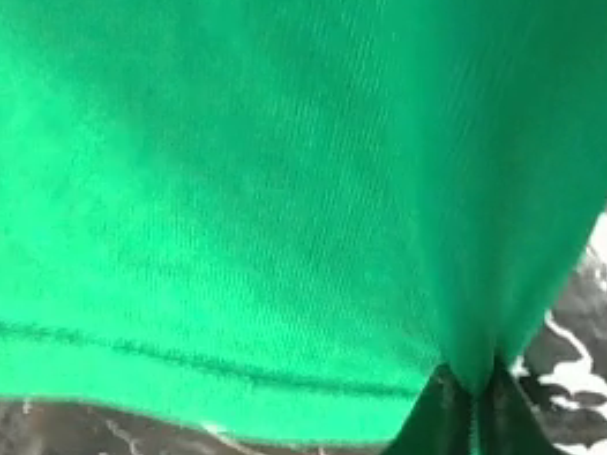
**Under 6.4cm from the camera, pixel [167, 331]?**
No

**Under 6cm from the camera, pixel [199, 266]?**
No

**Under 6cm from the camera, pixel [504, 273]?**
No

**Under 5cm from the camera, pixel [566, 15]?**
No

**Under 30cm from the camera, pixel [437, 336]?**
Yes

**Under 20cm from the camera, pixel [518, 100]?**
Yes

